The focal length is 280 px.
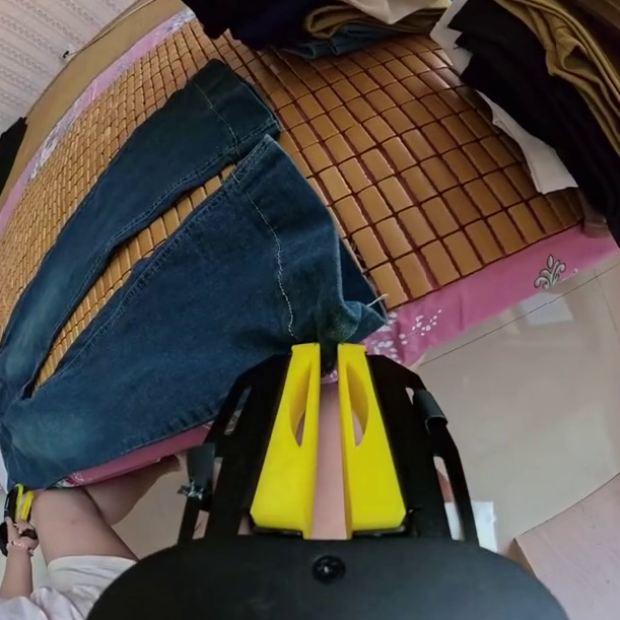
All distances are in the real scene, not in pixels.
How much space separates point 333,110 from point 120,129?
43.1 centimetres

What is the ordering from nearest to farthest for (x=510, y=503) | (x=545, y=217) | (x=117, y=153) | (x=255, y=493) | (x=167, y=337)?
(x=255, y=493)
(x=545, y=217)
(x=167, y=337)
(x=117, y=153)
(x=510, y=503)

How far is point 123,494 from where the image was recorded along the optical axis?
0.569 meters

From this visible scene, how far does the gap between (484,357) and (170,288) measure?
28.66 inches

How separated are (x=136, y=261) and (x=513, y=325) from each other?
0.841 m

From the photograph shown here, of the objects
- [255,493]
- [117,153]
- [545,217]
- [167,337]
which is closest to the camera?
[255,493]

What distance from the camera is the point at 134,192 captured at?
1.172ft

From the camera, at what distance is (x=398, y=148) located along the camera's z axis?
0.838ft

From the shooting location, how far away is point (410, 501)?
0.175ft

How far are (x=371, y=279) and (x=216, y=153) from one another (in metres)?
0.243

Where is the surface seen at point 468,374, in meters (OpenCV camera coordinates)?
(0.418, 0.163, 0.665)

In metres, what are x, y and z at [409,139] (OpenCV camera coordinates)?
(0.096, -0.175, 0.253)

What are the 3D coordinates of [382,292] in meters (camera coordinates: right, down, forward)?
(0.062, -0.016, 0.242)

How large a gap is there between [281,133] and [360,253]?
17.8cm

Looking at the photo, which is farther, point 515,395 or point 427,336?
point 515,395

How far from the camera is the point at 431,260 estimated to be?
0.232 m

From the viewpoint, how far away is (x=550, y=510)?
0.517 metres

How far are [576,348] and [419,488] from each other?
0.899 m

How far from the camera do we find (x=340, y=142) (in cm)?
27.6

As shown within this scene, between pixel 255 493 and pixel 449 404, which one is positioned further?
pixel 449 404

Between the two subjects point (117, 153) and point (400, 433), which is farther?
point (117, 153)

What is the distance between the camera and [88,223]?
39.5cm

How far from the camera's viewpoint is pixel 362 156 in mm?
266
